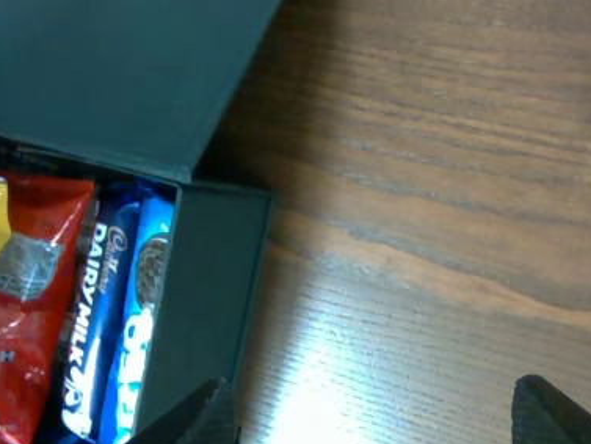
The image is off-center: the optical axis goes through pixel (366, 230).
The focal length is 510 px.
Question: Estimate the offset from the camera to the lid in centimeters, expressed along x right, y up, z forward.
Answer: [-12.7, 7.6, 21.6]

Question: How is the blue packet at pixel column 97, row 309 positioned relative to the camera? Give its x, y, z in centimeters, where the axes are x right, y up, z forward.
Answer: [-13.0, -3.9, 24.6]

